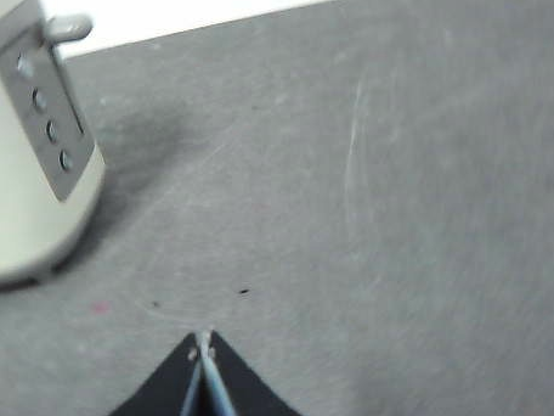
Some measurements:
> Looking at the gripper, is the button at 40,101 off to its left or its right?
Left
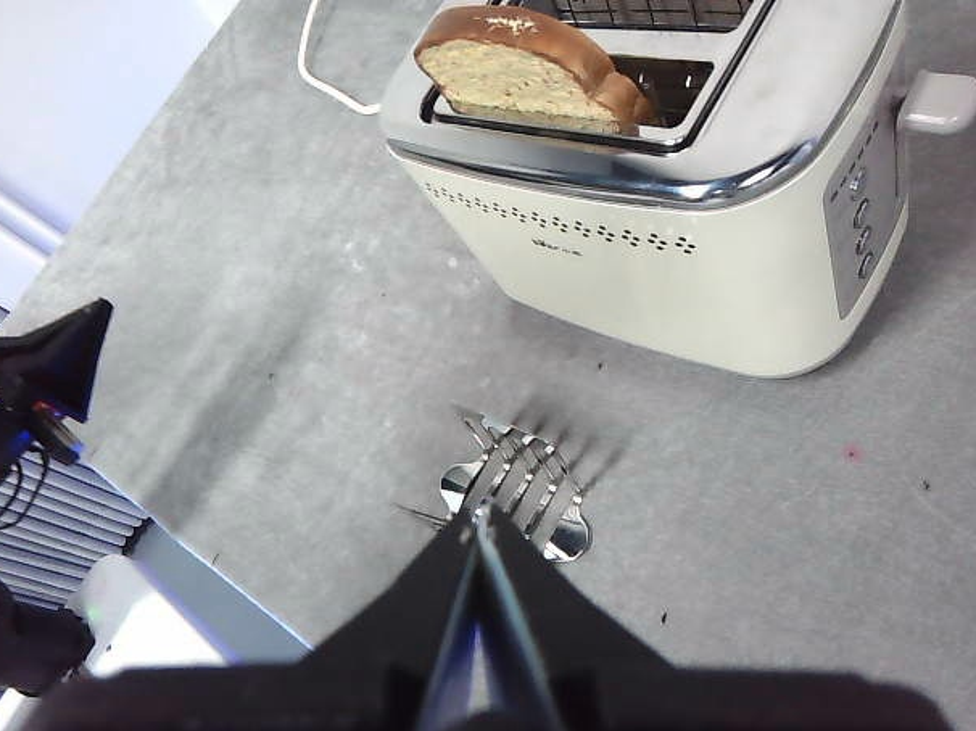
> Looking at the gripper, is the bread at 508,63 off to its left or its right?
Right
